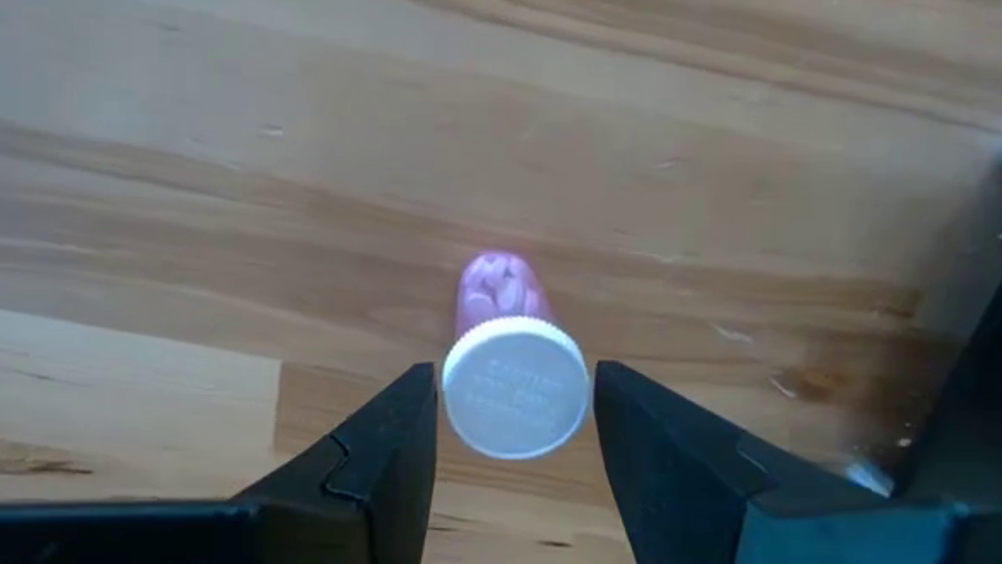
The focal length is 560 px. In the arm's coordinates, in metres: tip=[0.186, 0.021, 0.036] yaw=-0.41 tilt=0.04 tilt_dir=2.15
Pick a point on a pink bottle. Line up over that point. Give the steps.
Pink bottle: at (511, 371)
Going straight down, the gripper lands at: (525, 381)
Offset right in the picture ≈ -0.004 m
Offset up in the picture ≈ 0.008 m
Picture right, in the arm's axes = (cos(yaw), sin(yaw)) = (cos(-0.41), sin(-0.41)) = (0.917, -0.399)
Picture up, in the arm's axes = (-sin(yaw), cos(yaw)) = (0.399, 0.917)
Move = offset right × picture right + offset up × picture up = -0.004 × (0.917, -0.399) + 0.008 × (0.399, 0.917) = (0.000, 0.009) m
New position = tip + move = (0.186, 0.021) + (0.000, 0.009) = (0.186, 0.030) m
Length of the move = √(0.000² + 0.009²) = 0.009 m
Lined up before moving (within 0.02 m)? 0.009 < 0.02, so yes
